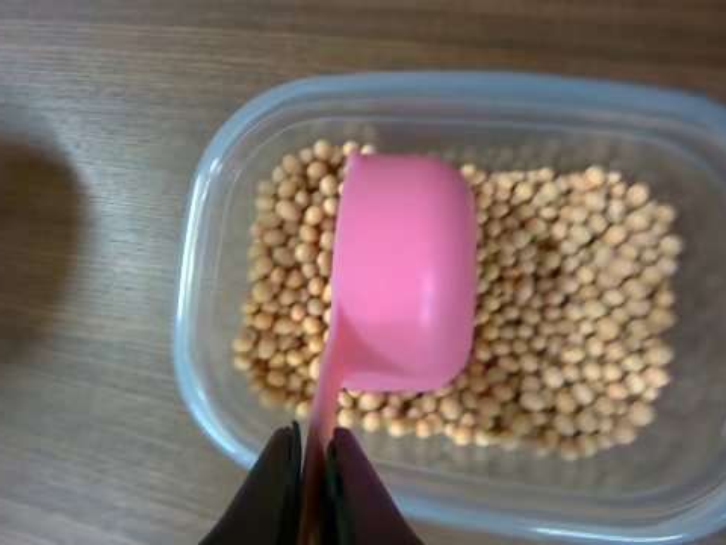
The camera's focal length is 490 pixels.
Operator: Distance of the spot at pixel <141, 137> from the lens? (in cm)
Robot: 22.1 cm.
Operator: Check whether the spot at pixel <465, 40> lies at a greater depth than the spot at pixel <637, 261>. Answer yes or no.
Robot: Yes.
Operator: Length of the straight line joining the spot at pixel <522, 241> and the spot at pixel <554, 503>? (in cm)
Robot: 8.0 cm.
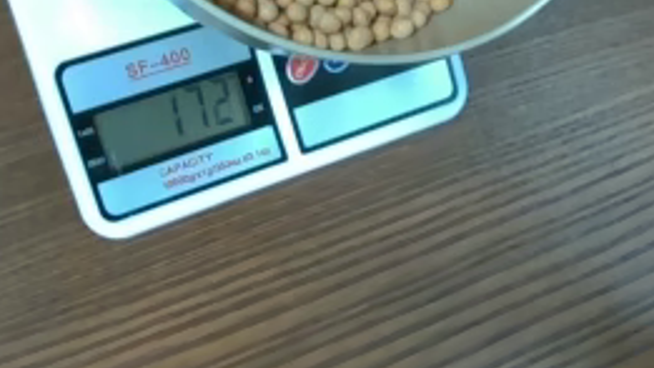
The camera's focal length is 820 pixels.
Operator: Distance of the spot at pixel <622, 356> from the lens? (in cm)
Robot: 35.1 cm.
Operator: Check whether the spot at pixel <580, 61> lies at a greater depth than the spot at pixel <76, 191>. Answer yes or no.
Robot: Yes.
Operator: Length of the straight line joining the spot at pixel <439, 231> and the spot at pixel <447, 103>? (in cm)
Robot: 5.1 cm.
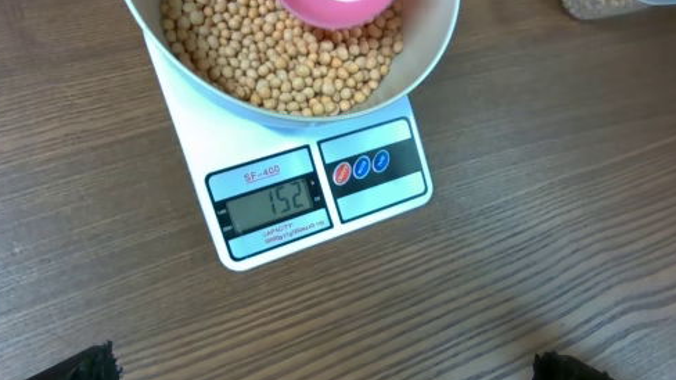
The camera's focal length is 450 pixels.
Operator: Distance of the spot at pixel <47, 217> from the lens? (in cm)
Robot: 26.0 cm.
Operator: Length of the straight line joining the spot at pixel <122, 347> and the spot at pixel <241, 119>? (in cm)
Robot: 15.3 cm.
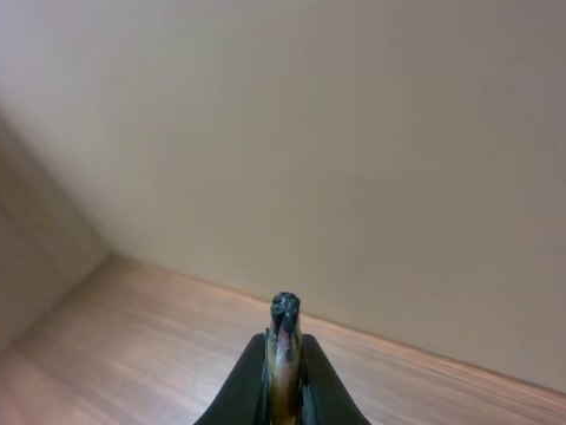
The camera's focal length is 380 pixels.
Operator: Distance of the spot at pixel <366, 354> from the lens? (in cm)
Robot: 47.5 cm.
Operator: Length of the straight line joining the spot at pixel <86, 79> and the spot at pixel <152, 289>? (in cm)
Robot: 43.0 cm.
